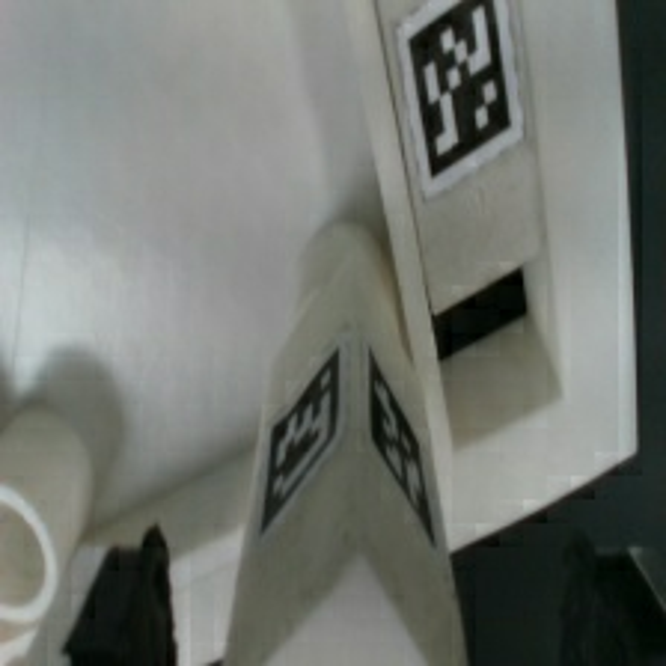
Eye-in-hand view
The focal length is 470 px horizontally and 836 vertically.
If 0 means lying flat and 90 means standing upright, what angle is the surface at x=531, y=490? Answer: Roughly 2 deg.
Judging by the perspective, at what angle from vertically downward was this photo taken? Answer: Roughly 27 deg.
